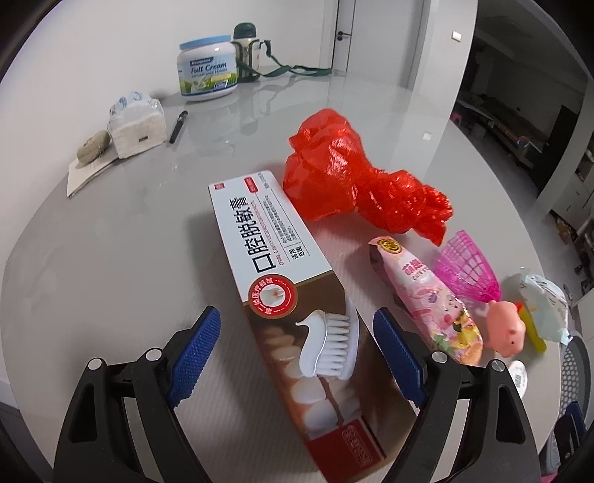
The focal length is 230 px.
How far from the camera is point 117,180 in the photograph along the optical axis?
0.23m

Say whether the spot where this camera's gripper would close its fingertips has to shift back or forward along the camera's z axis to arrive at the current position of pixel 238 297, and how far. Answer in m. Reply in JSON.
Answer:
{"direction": "forward", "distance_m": 0.019}

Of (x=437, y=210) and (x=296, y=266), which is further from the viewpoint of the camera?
(x=437, y=210)

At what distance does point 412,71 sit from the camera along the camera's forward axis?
1437 mm

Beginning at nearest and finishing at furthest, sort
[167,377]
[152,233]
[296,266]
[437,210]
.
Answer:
[167,377], [296,266], [437,210], [152,233]

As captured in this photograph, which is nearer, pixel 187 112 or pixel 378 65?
pixel 187 112

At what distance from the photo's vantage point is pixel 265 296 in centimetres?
11.3

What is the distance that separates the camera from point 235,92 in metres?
0.45

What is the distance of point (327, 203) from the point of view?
15.4 centimetres

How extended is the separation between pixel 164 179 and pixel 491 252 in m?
0.39

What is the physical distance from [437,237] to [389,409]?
131mm

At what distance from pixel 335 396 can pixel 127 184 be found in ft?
1.02

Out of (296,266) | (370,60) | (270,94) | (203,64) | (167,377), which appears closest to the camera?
(167,377)

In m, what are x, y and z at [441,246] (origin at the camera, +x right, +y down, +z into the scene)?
(0.139, -0.002, 0.187)

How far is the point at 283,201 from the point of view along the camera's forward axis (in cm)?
15.4

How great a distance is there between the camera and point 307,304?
112mm

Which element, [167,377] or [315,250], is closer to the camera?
[167,377]

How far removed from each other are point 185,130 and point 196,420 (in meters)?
0.39

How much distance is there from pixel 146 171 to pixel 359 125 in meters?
0.34

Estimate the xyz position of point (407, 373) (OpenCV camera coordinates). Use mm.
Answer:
(43, 48, 71)

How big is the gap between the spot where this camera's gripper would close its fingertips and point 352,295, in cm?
4.6

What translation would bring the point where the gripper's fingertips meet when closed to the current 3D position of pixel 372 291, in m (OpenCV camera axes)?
(0.055, -0.004, 0.027)

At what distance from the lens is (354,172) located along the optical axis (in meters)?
0.15

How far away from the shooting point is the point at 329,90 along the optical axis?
19.28 inches

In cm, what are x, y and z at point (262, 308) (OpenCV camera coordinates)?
(-1.7, 2.9, 10.9)

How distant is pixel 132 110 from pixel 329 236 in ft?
1.08

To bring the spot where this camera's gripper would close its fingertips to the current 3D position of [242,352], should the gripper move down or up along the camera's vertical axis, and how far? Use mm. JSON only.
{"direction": "down", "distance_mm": 29}
